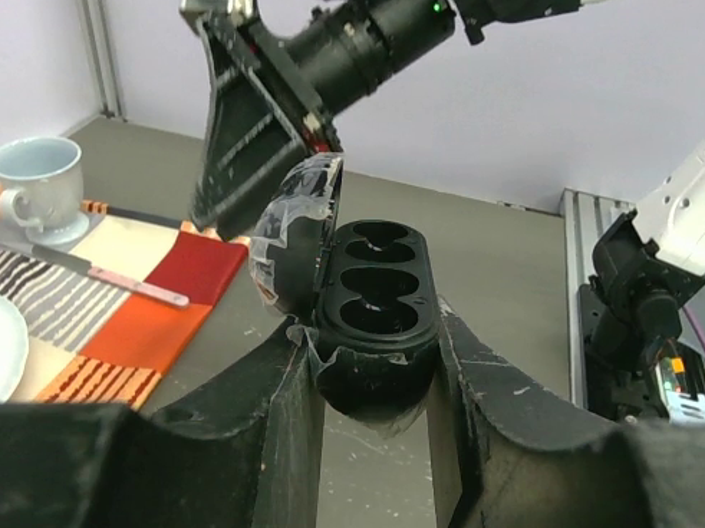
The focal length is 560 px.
Distance, the spot at (147,296) to the black charging case near (376,302) in cm? Roughly is fine. Answer in JSON.
=> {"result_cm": 49}
Need depth of the black charging case near (376,302) from the camera. Answer in cm. Roughly is fine. Answer in JSON.
=> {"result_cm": 13}
the camera and the spot at (549,214) more than 50 cm apart? Answer in JSON.
=> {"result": true}
Along the viewing direction, how far away is the spot at (132,332) in cm? Roughly is fine. Answer in JSON.
=> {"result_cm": 54}
